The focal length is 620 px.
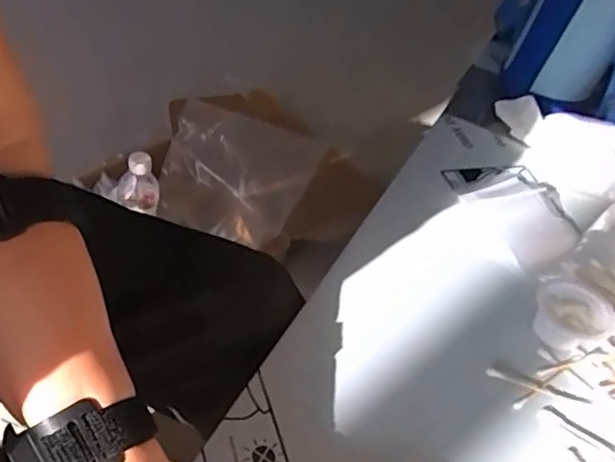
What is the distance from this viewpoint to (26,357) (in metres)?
0.258

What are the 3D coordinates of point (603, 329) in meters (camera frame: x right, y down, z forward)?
(0.205, 0.072, 0.465)

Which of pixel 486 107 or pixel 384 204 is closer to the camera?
pixel 384 204

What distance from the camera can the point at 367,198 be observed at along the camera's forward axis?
52.06 inches

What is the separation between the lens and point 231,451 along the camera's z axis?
35.9 centimetres

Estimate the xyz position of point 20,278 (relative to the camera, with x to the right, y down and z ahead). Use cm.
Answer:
(-12.8, 2.1, 25.9)

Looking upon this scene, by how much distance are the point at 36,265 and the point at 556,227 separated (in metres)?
0.442

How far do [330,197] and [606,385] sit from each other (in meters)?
0.978

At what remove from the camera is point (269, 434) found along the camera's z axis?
372 mm

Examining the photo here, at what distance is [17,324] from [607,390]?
1.261ft

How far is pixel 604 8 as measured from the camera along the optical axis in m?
0.668

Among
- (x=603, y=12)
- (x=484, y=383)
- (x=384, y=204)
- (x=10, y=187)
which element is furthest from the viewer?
(x=603, y=12)

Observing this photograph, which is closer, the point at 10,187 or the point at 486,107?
the point at 10,187

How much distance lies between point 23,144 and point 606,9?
1.959 feet

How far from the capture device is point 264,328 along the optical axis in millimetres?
425

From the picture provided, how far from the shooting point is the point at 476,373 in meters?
0.440

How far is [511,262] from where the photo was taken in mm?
520

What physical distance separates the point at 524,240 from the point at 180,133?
2.353ft

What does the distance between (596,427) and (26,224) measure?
14.91 inches

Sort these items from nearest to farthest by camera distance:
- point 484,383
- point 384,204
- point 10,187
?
point 10,187, point 484,383, point 384,204

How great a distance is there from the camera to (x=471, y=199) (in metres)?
0.559

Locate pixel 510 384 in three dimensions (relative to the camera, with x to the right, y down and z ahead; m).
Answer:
(0.135, 0.106, 0.435)

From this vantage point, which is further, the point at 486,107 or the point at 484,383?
the point at 486,107
